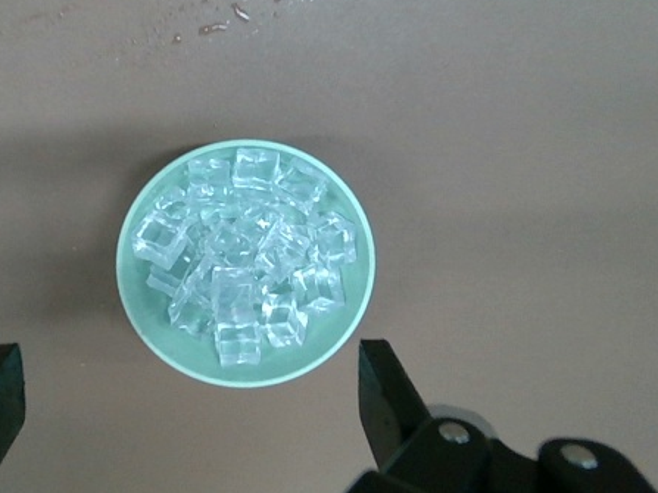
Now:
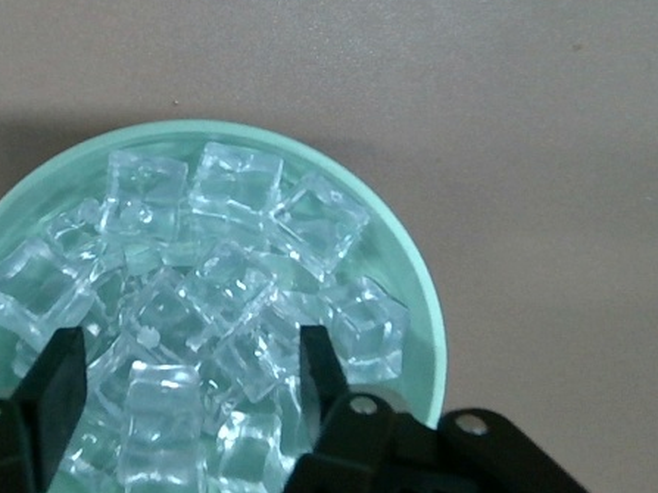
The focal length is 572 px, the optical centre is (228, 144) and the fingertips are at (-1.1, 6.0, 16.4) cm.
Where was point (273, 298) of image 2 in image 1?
[283, 228]
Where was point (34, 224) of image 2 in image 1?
[151, 203]
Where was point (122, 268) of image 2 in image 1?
[199, 222]
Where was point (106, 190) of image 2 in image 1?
[187, 180]
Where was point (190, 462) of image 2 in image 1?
[249, 320]
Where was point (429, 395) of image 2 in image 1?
[367, 273]
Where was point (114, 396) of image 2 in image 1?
[203, 291]
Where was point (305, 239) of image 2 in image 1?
[296, 194]
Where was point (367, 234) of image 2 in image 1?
[329, 188]
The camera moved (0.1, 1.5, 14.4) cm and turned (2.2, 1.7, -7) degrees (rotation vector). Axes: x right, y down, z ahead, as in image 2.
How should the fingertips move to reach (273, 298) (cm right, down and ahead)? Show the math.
Same point in image 1: (283, 228)
Lens distortion: small
With the camera's turn undone = (283, 228) rotated by (-2.2, -1.7, 7) degrees = (254, 255)
Disparity in y = 255 - 298 = -43 px
Pixels from centre = 255 - 144 = 111 px
Depth = (focal length × move down - pixels from centre × move ahead) / disparity = (572 × 1.5 - 111 × 14.4) / (-43) = (858 - 1598.4) / (-43) = -740.4 / (-43) = 17.2 cm
Right of the camera = (x - centre x) × depth / focal length = (273 - 228) × 17.2 / 572 = 1.4 cm
Down from the camera = (y - centre y) × depth / focal length = (298 - 144) × 17.2 / 572 = 4.6 cm
From the fingertips = (right, down, depth) - fingertips = (1.4, 4.6, 17.2) - (-1.1, 6.0, 16.4) = (2.5, -1.4, 0.8) cm
Would closing now pinch that exact spot? maybe
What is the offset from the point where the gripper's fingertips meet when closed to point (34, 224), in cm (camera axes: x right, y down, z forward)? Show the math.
Same point in image 1: (151, 203)
Lens distortion: small
With the camera's turn undone = (151, 203) rotated by (-2.2, -1.7, 7) degrees = (125, 215)
Disparity in x = 125 - 34 = 91 px
Pixels from centre = 125 - 228 = -103 px
Depth = (focal length × move right - pixels from centre × move ahead) / disparity = (572 × 0.1 - (-103) × 14.4) / 91 = (57.2 - (-1483.2)) / 91 = 1540.4 / 91 = 16.9 cm
Right of the camera = (x - centre x) × depth / focal length = (34 - 228) × 16.9 / 572 = -5.7 cm
Down from the camera = (y - centre y) × depth / focal length = (224 - 144) × 16.9 / 572 = 2.4 cm
From the fingertips = (right, down, depth) - fingertips = (-5.7, 2.4, 16.9) - (-1.1, 6.0, 16.4) = (-4.6, -3.6, 0.5) cm
Would closing now pinch that exact spot? no
